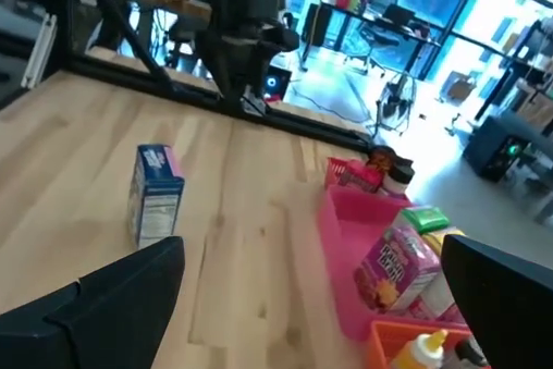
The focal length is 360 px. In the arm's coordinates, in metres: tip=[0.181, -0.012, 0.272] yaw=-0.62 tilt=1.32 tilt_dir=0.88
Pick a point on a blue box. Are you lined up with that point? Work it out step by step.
Blue box: at (156, 180)
Where the gripper would land if lowered vertically: below the picture
Error right in the picture: about -0.113 m
Error up in the picture: about 0.240 m
Picture right, in the arm's axes = (cos(yaw), sin(yaw)) = (cos(-0.62), sin(-0.62)) = (0.814, -0.581)
Picture up, in the arm's axes = (-sin(yaw), cos(yaw)) = (0.581, 0.814)
Move = error right * picture right + error up * picture up = -0.113 * (0.814, -0.581) + 0.240 * (0.581, 0.814) = (0.047, 0.261) m
Target = tip + move = (0.181, -0.012) + (0.047, 0.261) = (0.228, 0.249) m
Distance to move = sqrt(0.047^2 + 0.261^2) = 0.265 m
Lined up (within 0.02 m)? 0.265 >= 0.02, so no
